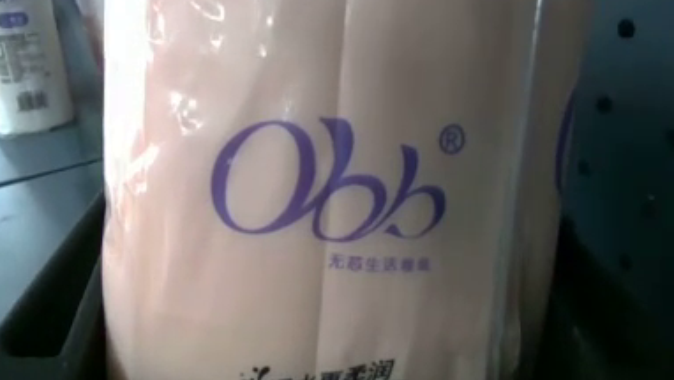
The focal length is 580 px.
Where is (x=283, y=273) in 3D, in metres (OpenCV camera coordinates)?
(-0.007, 0.011, 0.073)

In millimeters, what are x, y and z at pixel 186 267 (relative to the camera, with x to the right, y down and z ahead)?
(-20, 10, 74)

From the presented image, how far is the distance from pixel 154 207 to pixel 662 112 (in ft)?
0.63

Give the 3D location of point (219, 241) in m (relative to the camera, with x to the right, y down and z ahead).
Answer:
(-0.015, 0.007, 0.073)

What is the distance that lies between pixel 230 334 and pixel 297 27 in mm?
40

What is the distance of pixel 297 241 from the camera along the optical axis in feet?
0.24

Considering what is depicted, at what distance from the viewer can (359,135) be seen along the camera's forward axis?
71 millimetres

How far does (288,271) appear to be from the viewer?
2.89 inches

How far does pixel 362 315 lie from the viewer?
0.08 m

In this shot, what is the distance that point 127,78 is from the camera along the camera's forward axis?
0.07 meters

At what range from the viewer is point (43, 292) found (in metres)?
0.09

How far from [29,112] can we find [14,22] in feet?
0.28

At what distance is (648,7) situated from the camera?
205 mm

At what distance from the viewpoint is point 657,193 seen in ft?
0.72

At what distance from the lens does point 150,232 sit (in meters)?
0.07

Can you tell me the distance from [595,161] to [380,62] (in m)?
0.19

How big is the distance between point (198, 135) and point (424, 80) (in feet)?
0.09

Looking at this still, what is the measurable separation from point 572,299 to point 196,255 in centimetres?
6.2
